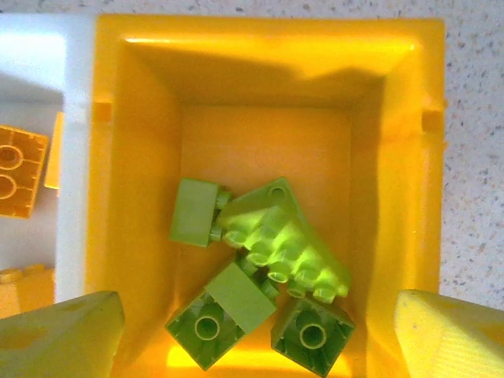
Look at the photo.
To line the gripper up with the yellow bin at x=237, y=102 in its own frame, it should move 1.1 cm left and 4.1 cm up.
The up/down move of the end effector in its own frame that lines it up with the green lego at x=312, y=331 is 6.1 cm down.
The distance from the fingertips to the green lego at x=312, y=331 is 7.8 cm.
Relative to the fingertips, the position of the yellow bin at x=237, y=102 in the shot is higher.
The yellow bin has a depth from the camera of 17.0 cm.
